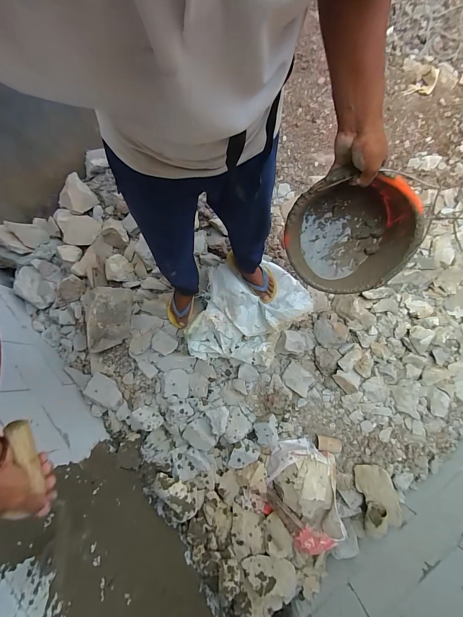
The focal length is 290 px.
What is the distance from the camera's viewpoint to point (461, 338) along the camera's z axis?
1.29m

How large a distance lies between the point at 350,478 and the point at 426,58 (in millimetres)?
2176

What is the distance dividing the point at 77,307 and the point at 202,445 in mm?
850

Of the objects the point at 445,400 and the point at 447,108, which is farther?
the point at 447,108

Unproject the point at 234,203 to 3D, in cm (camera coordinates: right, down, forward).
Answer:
(0.6, -25.8, 71.4)

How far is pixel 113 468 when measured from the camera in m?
1.11

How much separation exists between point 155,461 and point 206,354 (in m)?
0.47

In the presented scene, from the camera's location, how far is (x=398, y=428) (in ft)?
4.05

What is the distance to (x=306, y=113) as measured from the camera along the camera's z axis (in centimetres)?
146.3

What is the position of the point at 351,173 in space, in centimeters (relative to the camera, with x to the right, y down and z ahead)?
(20.3, -22.9, 49.5)

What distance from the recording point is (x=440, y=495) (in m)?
1.08

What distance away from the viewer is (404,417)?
124.0 cm

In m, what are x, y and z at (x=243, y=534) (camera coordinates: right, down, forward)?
(0.045, 0.870, 1.126)

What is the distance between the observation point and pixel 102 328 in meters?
1.24

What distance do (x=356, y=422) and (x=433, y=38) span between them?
2.07 m

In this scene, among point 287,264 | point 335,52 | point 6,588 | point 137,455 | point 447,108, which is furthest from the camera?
point 447,108

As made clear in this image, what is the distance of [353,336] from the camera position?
128.7 cm

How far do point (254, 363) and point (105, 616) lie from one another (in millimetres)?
834

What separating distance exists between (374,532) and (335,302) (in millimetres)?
899

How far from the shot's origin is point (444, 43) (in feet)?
5.25

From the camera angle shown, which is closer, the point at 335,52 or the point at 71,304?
the point at 335,52

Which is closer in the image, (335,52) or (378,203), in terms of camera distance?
(335,52)

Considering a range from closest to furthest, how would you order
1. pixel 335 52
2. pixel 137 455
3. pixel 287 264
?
pixel 335 52 → pixel 137 455 → pixel 287 264
